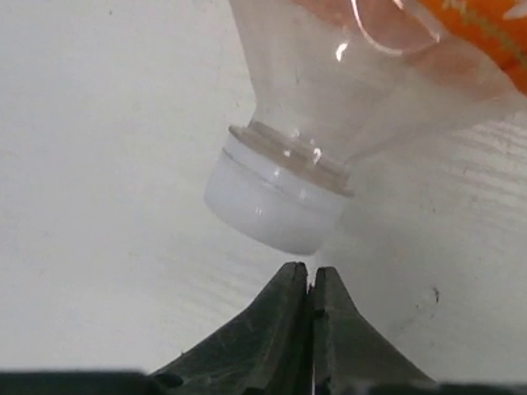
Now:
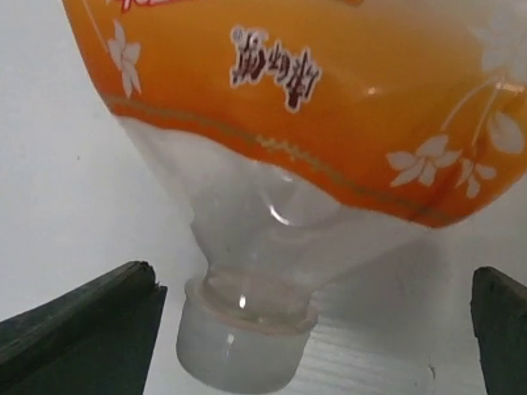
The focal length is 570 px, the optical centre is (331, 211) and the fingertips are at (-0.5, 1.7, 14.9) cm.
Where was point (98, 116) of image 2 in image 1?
out of view
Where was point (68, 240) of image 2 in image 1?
[82, 100]
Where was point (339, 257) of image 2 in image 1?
[407, 114]
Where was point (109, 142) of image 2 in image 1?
[151, 2]
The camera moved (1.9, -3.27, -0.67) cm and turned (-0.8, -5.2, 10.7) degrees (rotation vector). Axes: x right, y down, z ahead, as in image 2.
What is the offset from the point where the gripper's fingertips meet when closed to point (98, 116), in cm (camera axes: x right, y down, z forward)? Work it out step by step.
In image 1: out of view, so can't triangulate
Depth ≈ 17.7 cm
Right of the camera = (x - centre x) × depth / focal length = (98 - 331) × 17.7 / 570 = -7.2 cm
Down from the camera = (y - centre y) × depth / focal length = (116 - 211) × 17.7 / 570 = -3.0 cm
From the fingertips = (right, down, depth) - fingertips = (-7.2, -3.0, 17.7) - (-0.5, 1.7, 14.9) = (-6.7, -4.7, 2.8) cm
Between the fingers? no
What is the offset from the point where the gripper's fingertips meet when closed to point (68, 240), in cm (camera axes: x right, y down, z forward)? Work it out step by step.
In image 1: (82, 100)
Lens distortion: small
With the camera's turn undone = (82, 100) rotated by (0.8, 5.2, -10.7) degrees = (124, 138)
Parallax in y = 138 - 240 = -102 px
Pixels from centre = 138 - 211 = -73 px
Depth = (focal length × move down - pixels from centre × move ahead) / parallax = (570 × (-3.27) - (-73) × (-0.67)) / (-102) = (-1863.9 - 48.91) / (-102) = -1912.81 / (-102) = 18.8 cm
Right of the camera = (x - centre x) × depth / focal length = (68 - 331) × 18.8 / 570 = -8.7 cm
Down from the camera = (y - centre y) × depth / focal length = (240 - 211) × 18.8 / 570 = 1.0 cm
From the fingertips = (right, down, depth) - fingertips = (-8.7, 1.0, 18.8) - (-0.5, 1.7, 14.9) = (-8.2, -0.7, 3.9) cm
Between the fingers? no
